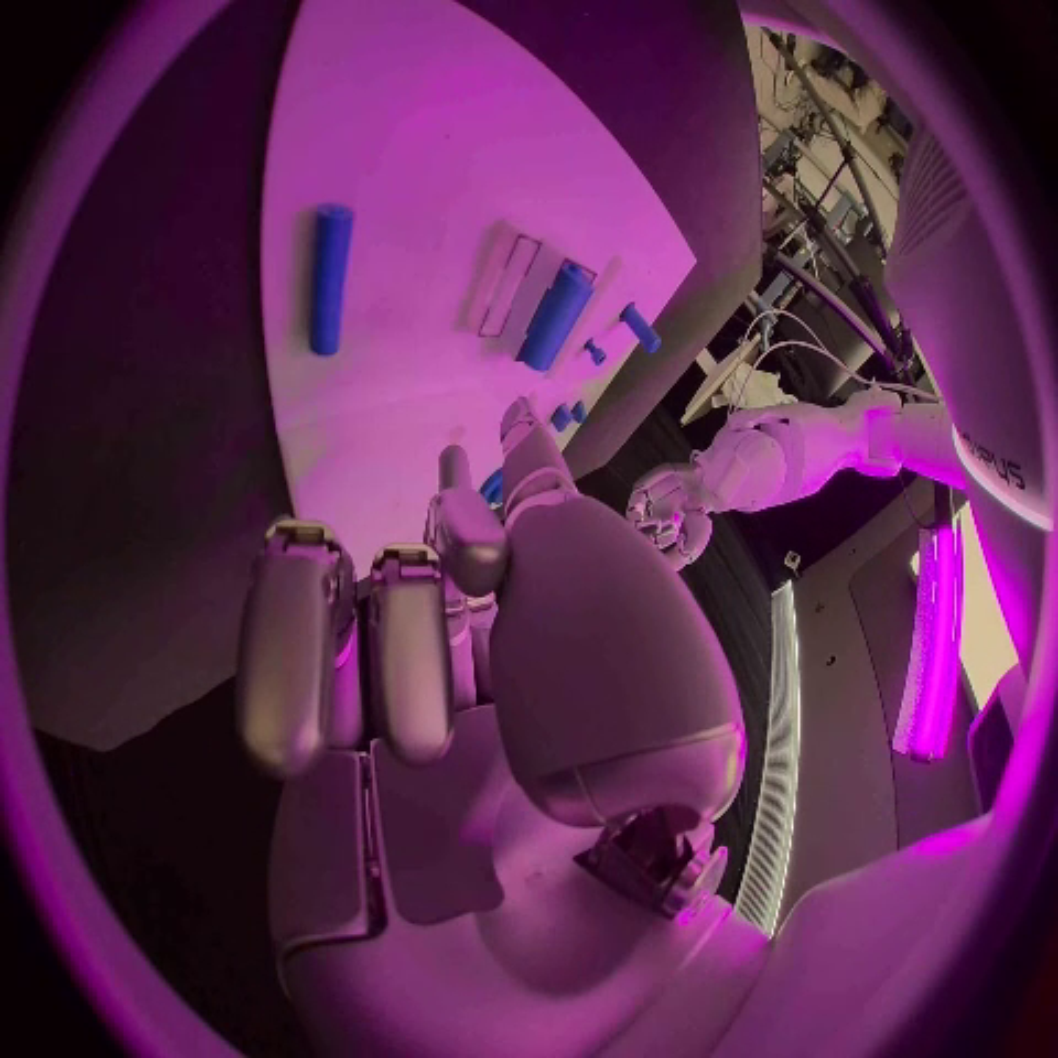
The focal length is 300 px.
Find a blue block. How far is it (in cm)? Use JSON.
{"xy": [629, 314], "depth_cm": 24.0}
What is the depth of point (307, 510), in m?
0.180
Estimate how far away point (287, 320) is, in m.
0.090
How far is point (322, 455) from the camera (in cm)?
15.9
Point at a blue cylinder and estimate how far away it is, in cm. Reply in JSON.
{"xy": [556, 314], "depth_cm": 16.5}
